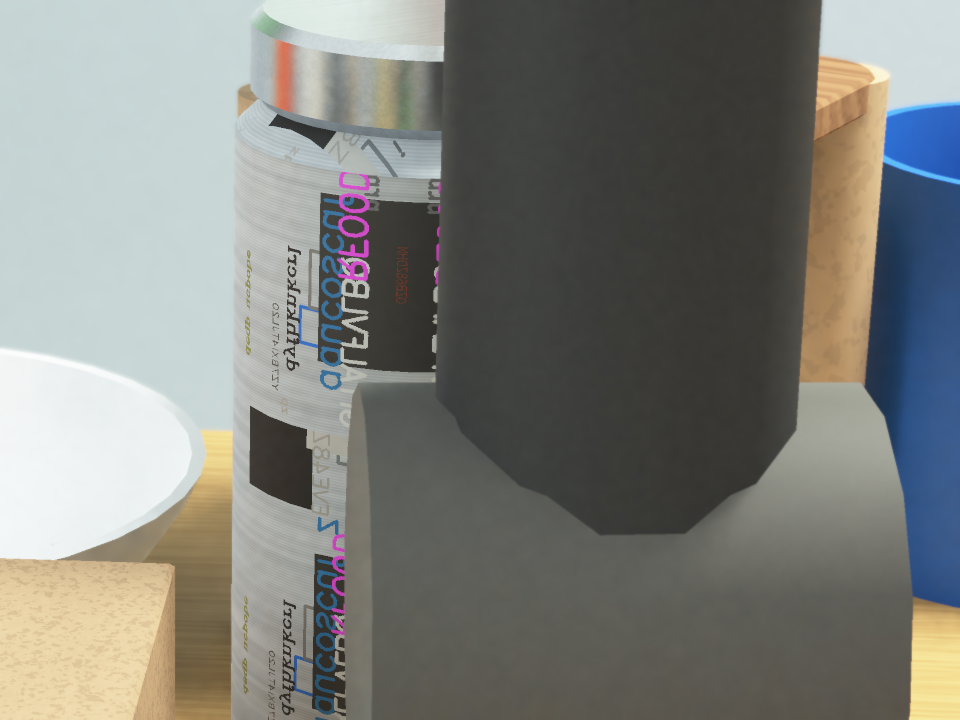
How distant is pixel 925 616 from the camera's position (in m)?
0.625

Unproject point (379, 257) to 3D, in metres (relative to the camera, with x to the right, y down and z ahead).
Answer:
(-0.016, -0.016, 0.452)

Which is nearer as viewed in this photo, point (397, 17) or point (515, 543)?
point (515, 543)

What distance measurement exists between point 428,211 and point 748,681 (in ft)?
0.408

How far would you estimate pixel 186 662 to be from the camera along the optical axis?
1.937ft

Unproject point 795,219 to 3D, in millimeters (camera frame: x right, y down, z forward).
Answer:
(38, -17, 351)

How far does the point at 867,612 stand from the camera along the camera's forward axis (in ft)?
1.148

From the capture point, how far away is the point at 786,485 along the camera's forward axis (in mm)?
355

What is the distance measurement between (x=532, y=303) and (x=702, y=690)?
51mm

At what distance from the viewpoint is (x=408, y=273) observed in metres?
0.452

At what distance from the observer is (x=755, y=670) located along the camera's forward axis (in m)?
0.349

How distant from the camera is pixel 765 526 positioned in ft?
1.155

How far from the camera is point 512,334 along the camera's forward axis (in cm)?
34.8

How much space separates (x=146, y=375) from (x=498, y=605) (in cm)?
239.0

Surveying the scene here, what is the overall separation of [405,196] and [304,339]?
0.101 ft

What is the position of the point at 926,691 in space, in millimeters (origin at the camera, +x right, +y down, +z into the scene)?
(91, 68, 589)

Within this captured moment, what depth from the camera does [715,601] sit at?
34.8cm

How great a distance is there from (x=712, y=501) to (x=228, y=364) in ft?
7.925

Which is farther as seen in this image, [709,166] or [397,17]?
[397,17]

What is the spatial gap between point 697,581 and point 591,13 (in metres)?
0.070
